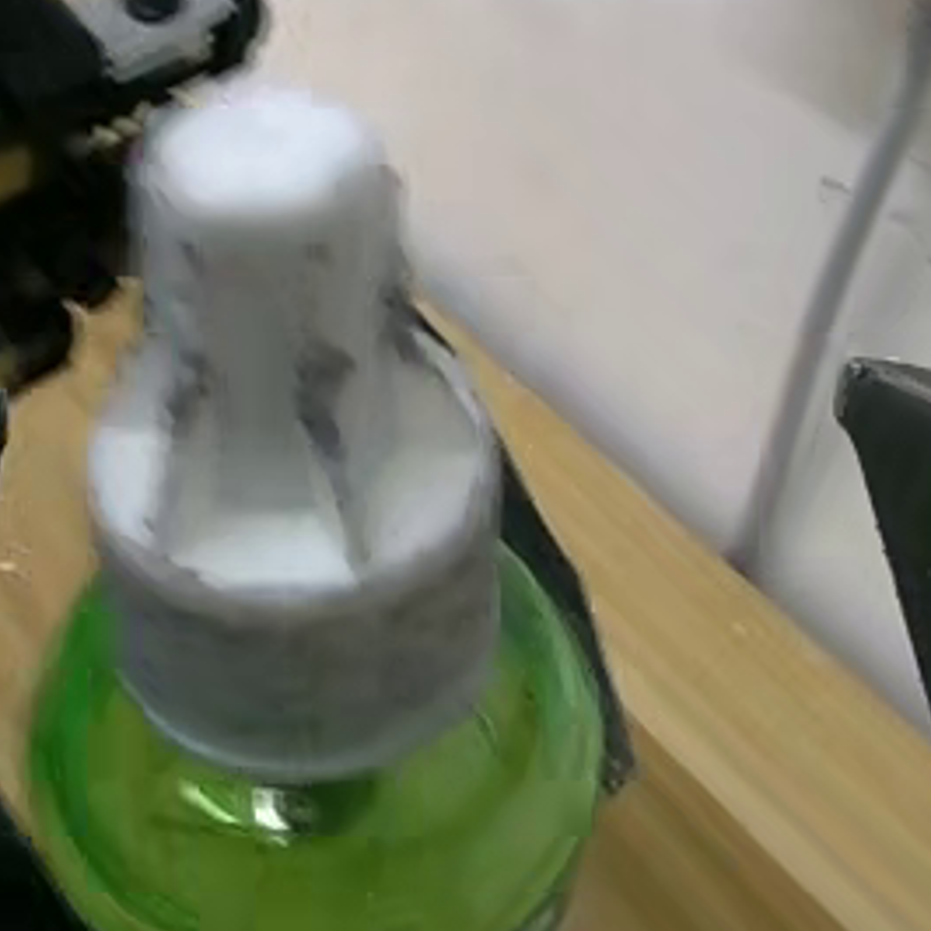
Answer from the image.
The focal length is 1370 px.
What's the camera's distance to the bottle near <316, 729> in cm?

10.5 centimeters

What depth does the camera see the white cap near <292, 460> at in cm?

9.8 centimeters

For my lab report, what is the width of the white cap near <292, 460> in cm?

3.0 centimeters

